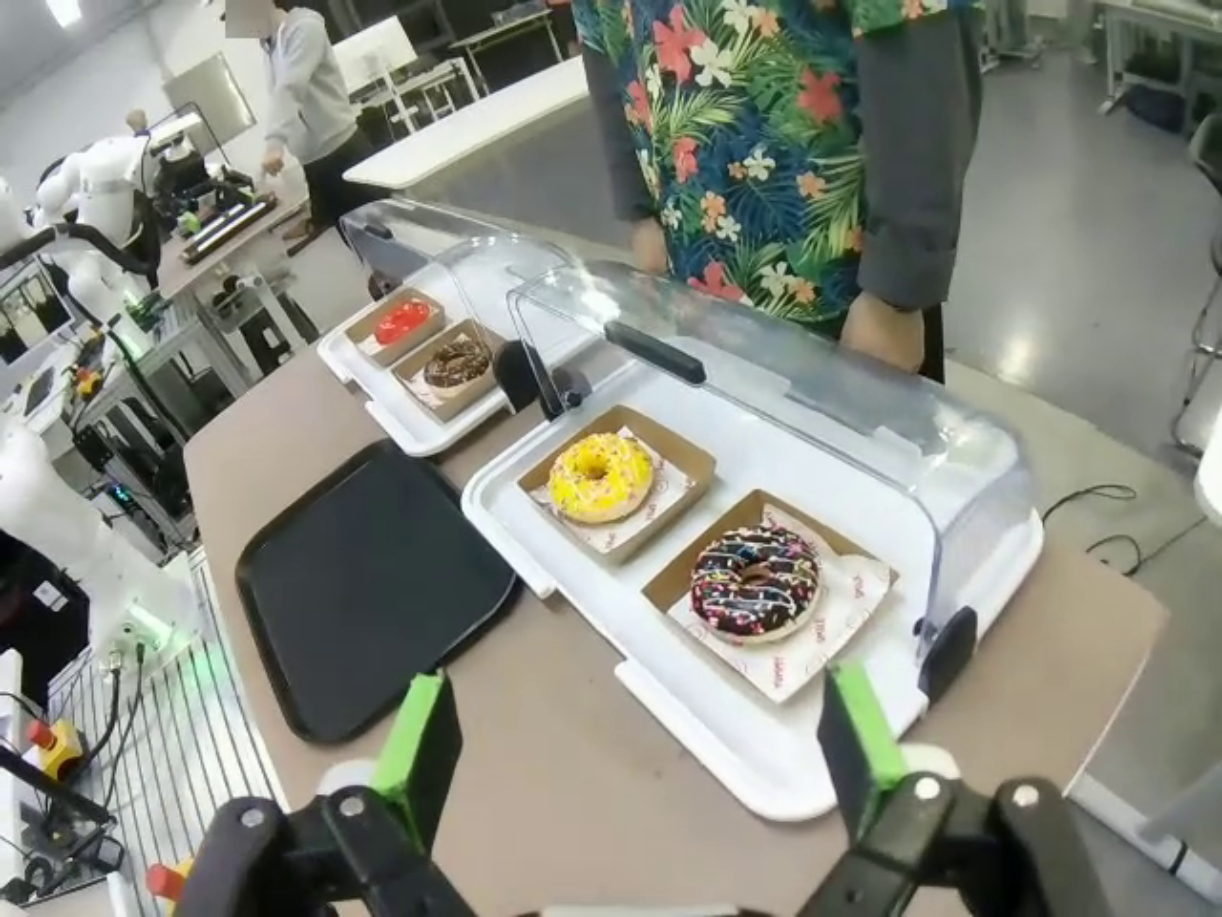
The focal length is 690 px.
Question: How much distance separates the camera from the yellow donut in cm?
Answer: 60.0 cm

Question: How much distance separates the camera from the white display tray at 757,744 in cm?
Answer: 42.5 cm

Question: How much distance separates the camera from the black tray at 367,583 in cm?
Answer: 65.2 cm

Question: check: width of the yellow donut < 4 cm?
Answer: no

